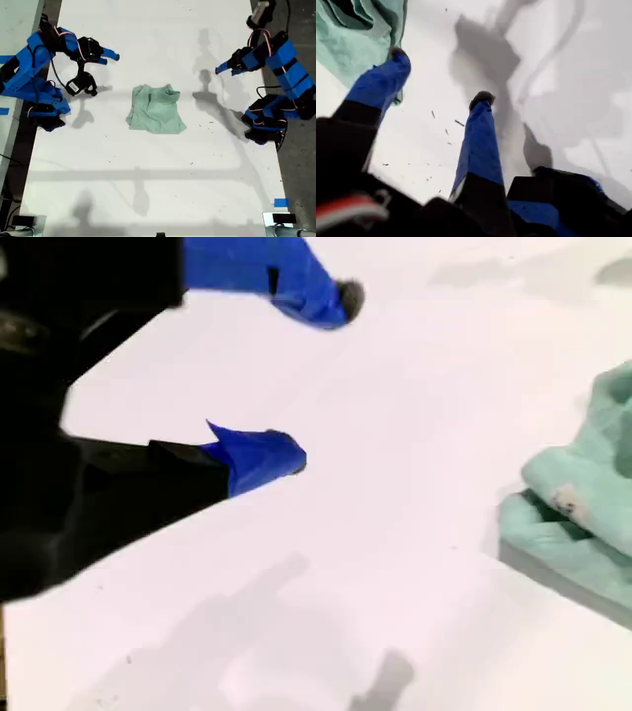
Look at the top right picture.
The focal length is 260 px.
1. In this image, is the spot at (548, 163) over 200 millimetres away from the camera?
Yep
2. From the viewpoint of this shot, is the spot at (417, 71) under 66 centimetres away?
Yep
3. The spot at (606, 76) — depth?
26.9 centimetres
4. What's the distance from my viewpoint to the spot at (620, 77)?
26.5 centimetres
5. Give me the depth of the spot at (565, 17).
26.4 centimetres
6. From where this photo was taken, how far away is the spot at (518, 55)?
29.1 centimetres
